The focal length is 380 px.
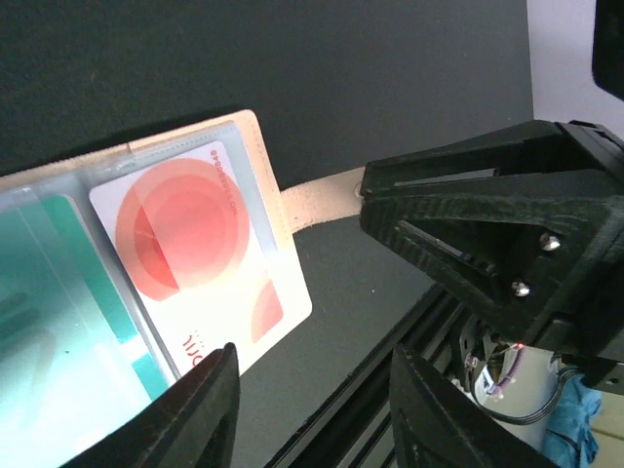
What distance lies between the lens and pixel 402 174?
15.9 centimetres

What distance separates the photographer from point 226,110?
0.525 feet

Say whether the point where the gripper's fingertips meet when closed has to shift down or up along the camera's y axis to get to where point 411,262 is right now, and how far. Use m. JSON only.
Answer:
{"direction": "up", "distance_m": 0.023}

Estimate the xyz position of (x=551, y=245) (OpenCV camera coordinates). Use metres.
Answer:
(0.077, 0.003, 0.123)

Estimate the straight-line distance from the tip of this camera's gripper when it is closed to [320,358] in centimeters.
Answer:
12.0

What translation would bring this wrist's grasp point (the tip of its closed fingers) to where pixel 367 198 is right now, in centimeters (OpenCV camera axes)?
(2.0, -4.8, 4.9)

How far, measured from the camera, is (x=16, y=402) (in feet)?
0.344

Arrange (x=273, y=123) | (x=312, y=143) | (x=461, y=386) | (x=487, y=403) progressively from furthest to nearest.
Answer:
(x=487, y=403) > (x=461, y=386) > (x=312, y=143) > (x=273, y=123)

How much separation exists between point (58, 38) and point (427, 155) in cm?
13.3

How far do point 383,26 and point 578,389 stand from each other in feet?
2.379

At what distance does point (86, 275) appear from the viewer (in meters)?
0.115

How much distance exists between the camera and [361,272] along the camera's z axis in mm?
236

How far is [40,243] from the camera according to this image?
0.106m

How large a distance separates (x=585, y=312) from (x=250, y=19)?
176 mm

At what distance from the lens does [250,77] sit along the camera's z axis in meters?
0.169

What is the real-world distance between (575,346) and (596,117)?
0.542m

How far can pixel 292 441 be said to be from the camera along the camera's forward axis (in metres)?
0.199

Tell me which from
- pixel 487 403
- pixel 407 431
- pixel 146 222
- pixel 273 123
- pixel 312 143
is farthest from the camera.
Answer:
pixel 487 403

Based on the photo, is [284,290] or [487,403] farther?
[487,403]

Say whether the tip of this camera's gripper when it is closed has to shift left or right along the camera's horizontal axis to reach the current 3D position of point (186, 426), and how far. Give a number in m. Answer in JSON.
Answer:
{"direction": "left", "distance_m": 0.021}

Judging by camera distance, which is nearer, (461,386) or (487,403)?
(461,386)

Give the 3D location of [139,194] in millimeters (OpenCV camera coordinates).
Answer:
(-58, -14, 127)

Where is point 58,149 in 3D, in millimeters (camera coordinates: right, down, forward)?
(-78, -27, 116)

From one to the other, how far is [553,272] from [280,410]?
138 mm

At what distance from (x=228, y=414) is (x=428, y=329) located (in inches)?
9.92

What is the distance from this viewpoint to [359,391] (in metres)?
0.245

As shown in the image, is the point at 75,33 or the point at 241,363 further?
the point at 241,363
